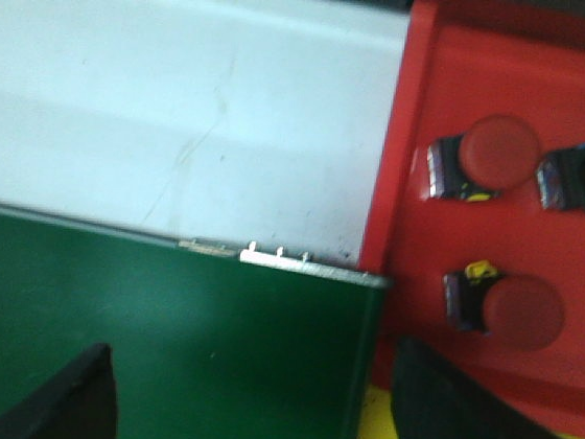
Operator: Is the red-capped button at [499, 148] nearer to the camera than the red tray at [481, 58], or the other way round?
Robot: red-capped button
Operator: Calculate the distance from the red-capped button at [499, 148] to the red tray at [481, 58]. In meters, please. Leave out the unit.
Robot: 0.105
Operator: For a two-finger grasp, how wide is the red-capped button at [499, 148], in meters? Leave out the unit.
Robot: 0.037
